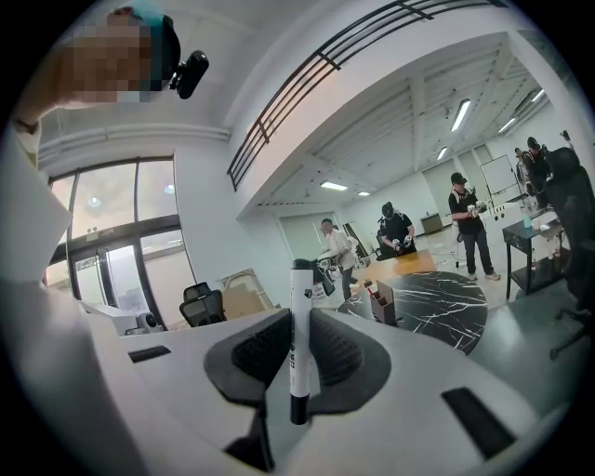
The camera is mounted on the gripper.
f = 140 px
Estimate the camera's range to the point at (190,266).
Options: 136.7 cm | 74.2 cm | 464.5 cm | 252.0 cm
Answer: 252.0 cm
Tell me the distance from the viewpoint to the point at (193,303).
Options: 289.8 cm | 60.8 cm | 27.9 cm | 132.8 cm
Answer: 132.8 cm
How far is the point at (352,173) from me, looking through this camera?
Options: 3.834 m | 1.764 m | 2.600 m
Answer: 3.834 m
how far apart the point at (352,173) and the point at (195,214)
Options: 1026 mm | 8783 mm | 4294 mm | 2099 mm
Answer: 4294 mm
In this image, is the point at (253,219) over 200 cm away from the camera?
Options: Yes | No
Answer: Yes
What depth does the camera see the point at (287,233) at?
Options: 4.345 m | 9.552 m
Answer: 4.345 m
